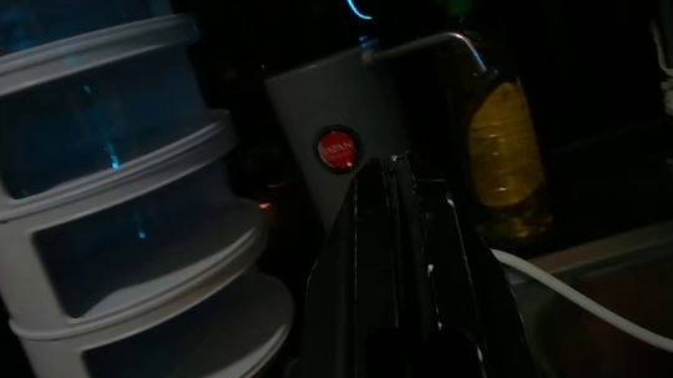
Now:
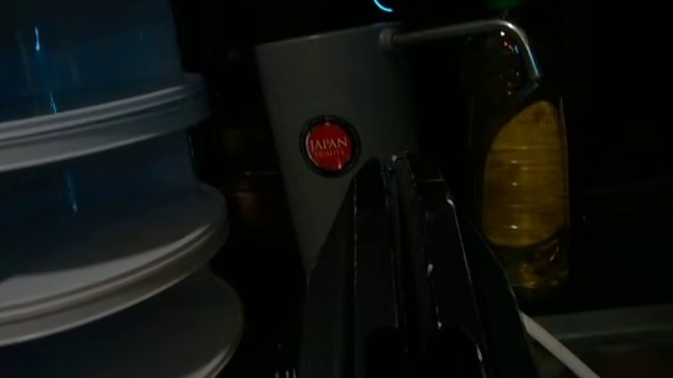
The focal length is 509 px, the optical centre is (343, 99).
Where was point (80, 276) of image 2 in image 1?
[165, 281]
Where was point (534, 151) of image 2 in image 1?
[506, 124]
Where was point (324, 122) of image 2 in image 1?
[331, 131]
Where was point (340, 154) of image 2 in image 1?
[348, 154]
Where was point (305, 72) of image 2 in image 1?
[309, 95]
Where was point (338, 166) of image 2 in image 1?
[348, 164]
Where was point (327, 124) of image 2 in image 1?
[333, 132]
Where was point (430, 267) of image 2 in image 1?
on the gripper
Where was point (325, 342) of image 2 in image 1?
on the gripper
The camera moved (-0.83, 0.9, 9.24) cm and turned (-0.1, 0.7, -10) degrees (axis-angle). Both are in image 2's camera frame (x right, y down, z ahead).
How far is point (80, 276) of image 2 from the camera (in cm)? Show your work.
In image 1: (165, 281)
Lens distortion: small
With the camera's turn undone = (165, 281) rotated by (0.1, -0.7, 10) degrees = (129, 247)
Parallax in x = 129 - 80 = 49 px
Pixels from centre = 129 - 343 = -214 px
Depth = (focal length · move right - pixels from centre · move ahead) / parallax = (509 · (-0.83) - (-214) · 9.24) / 49 = (-422.47 - (-1977.36)) / 49 = 1554.89 / 49 = 31.7 cm
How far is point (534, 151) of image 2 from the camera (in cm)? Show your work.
In image 1: (506, 124)
Lens distortion: small
With the camera's turn undone = (506, 124) rotated by (0.1, -0.7, 10) degrees = (492, 150)
Parallax in x = 492 - 534 = -42 px
Pixels from centre = 492 - 343 = 149 px
Depth = (focal length · move right - pixels from centre · move ahead) / parallax = (509 · (-0.83) - 149 · 9.24) / (-42) = (-422.47 - 1376.76) / (-42) = -1799.23 / (-42) = 42.8 cm
